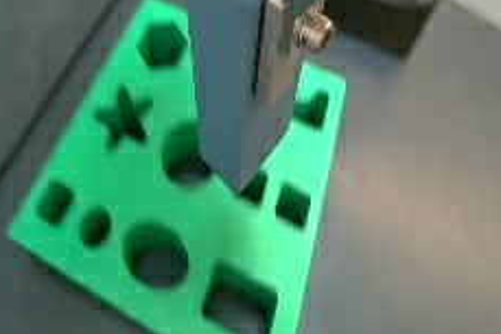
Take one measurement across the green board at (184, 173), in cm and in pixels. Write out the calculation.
Real span: about 22.7 cm
Endpoints: (77, 112), (312, 246)
Span in pixels = sqrt((312 - 77)^2 + (246 - 112)^2) = 271 px
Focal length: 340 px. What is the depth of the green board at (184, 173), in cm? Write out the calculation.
Depth = focal length * real span / span in pixels = 340 * 22.7 / 271 = 28.5 cm
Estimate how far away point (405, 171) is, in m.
0.356
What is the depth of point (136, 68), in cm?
34.2
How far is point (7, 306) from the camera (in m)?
0.294
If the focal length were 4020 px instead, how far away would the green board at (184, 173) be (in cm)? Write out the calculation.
Depth = focal length * real span / span in pixels = 4020 * 22.7 / 271 = 336.7 cm
